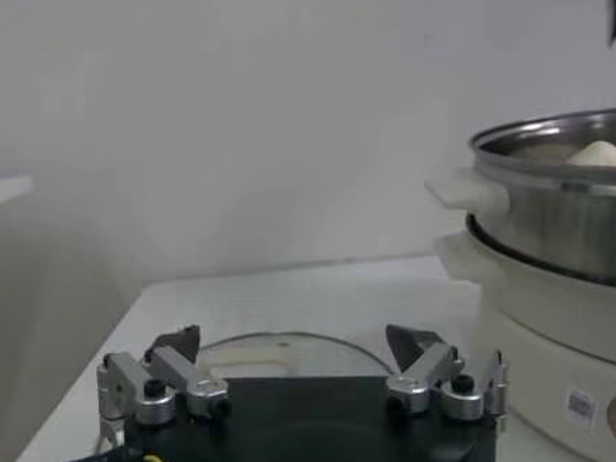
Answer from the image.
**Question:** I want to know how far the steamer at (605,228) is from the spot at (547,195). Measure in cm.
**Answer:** It's about 3.8 centimeters.

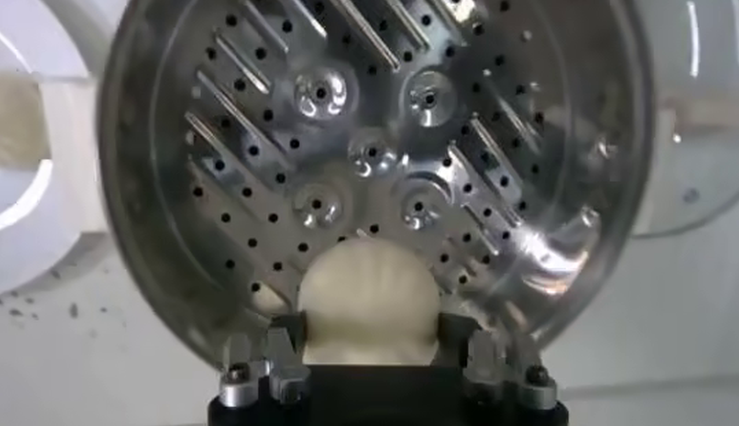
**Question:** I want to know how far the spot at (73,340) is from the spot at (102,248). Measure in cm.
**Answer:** It's about 10.8 centimeters.

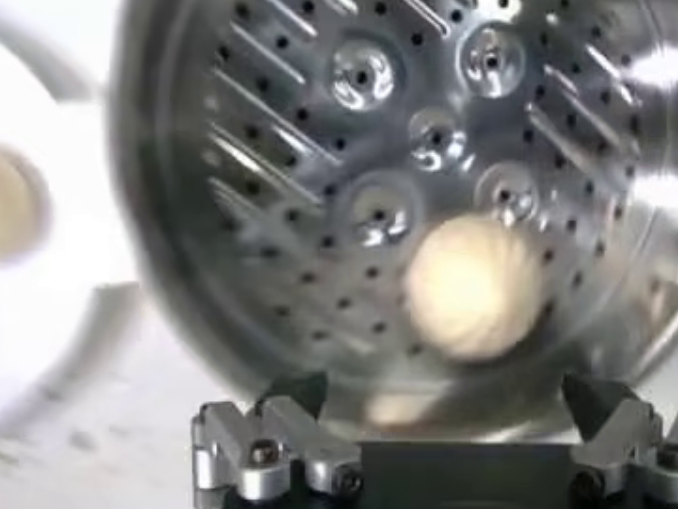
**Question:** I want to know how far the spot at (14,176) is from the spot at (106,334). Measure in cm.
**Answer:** It's about 13.3 centimeters.

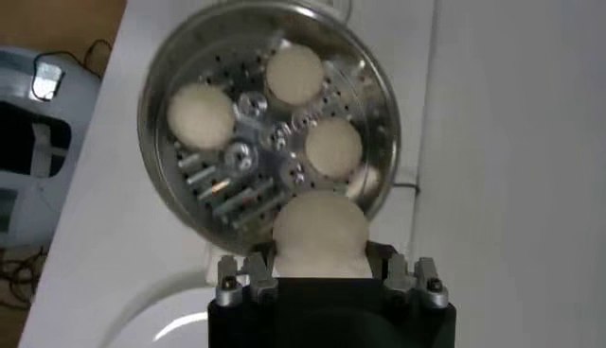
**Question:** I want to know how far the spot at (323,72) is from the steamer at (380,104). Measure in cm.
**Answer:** It's about 8.6 centimeters.

